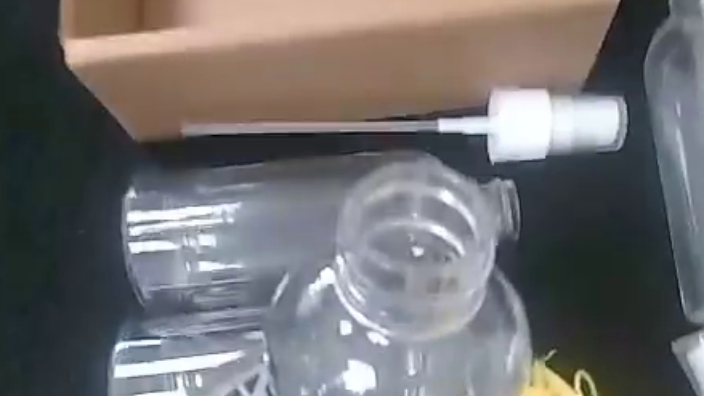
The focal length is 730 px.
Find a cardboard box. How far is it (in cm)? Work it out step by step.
Location: (345, 60)
Endpoints: (61, 19), (611, 19)
Size in pixels = 611 - 61 = 550 px
True size: about 14.7 cm
Depth = focal length * true size / size in pixels = 730 * 14.7 / 550 = 19.5 cm
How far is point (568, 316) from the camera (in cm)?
23.1
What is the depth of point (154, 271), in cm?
20.2
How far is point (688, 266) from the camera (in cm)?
21.0
